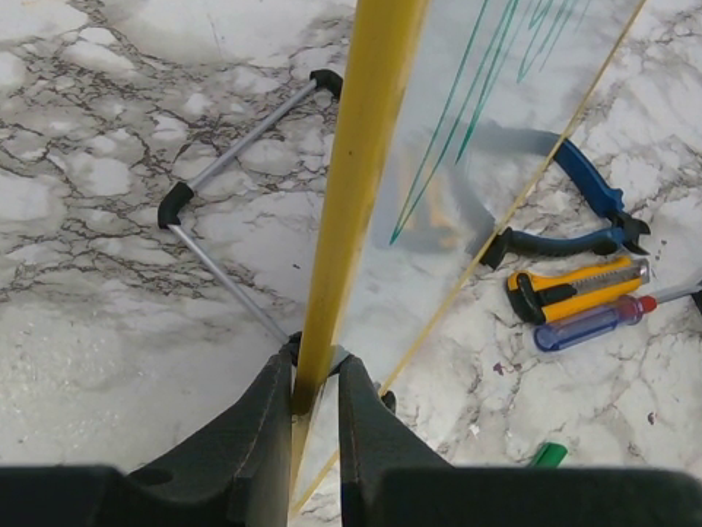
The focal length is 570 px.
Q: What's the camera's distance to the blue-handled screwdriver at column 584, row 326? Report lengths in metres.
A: 0.407 metres
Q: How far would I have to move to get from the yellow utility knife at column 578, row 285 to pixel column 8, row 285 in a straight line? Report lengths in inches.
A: 14.0 inches
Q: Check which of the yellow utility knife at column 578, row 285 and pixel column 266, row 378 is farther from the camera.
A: the yellow utility knife at column 578, row 285
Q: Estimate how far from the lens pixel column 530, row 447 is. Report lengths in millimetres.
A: 376 millimetres
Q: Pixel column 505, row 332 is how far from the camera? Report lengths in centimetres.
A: 39.1 centimetres
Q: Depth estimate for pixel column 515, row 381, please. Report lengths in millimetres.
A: 385 millimetres
